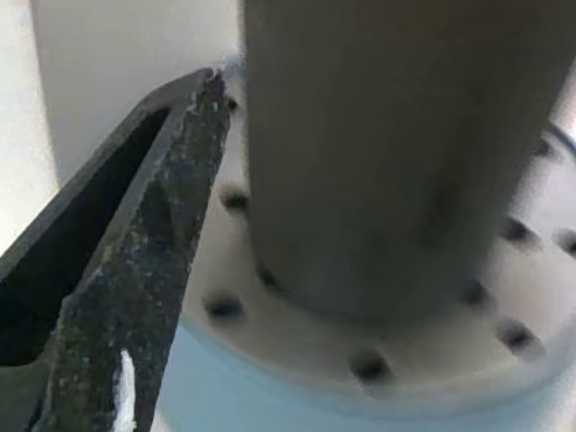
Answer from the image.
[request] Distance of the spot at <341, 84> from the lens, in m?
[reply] 0.165 m.
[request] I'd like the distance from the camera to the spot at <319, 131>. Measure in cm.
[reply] 17.7 cm.
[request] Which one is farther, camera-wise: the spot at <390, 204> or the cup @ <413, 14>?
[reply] The spot at <390, 204>.
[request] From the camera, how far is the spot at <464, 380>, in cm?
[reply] 20.9 cm.
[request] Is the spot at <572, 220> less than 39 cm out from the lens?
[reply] Yes.
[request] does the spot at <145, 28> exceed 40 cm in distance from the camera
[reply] No.
